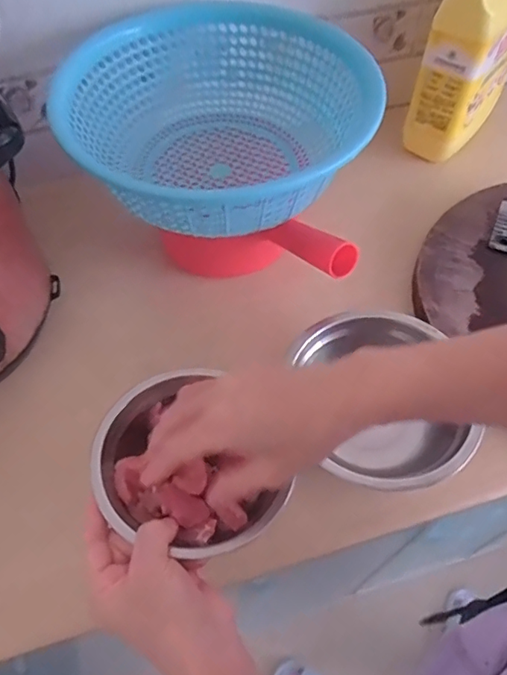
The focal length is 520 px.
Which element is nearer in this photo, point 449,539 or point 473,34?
point 473,34

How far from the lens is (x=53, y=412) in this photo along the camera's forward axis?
589 mm

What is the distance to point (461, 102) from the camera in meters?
0.681

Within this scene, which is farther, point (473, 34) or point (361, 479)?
point (473, 34)

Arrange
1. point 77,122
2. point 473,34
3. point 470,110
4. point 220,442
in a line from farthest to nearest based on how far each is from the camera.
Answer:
point 470,110, point 473,34, point 77,122, point 220,442

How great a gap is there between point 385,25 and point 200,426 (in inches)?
25.58

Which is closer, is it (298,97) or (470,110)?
(298,97)

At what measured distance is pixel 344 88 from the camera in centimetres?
57.6

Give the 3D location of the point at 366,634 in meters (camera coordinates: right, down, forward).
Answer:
(0.251, 0.660, 1.149)

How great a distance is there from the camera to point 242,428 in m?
0.312

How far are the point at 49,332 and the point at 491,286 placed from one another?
51.0 cm

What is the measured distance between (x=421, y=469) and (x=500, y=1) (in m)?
0.526

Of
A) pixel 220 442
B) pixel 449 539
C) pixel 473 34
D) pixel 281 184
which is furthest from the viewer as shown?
pixel 449 539

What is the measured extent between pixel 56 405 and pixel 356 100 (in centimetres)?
46.6

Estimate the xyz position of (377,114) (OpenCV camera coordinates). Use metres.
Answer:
(0.118, -0.211, 0.508)

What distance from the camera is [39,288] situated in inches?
22.21

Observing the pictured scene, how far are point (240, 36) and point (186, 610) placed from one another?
60.3 cm

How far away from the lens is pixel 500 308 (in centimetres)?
59.0

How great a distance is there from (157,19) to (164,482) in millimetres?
514

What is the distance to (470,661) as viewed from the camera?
34.9 centimetres

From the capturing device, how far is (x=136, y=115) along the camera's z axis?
61.6 cm

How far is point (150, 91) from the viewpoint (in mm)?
627

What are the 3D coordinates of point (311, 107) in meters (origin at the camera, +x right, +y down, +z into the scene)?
(0.067, -0.267, 0.619)
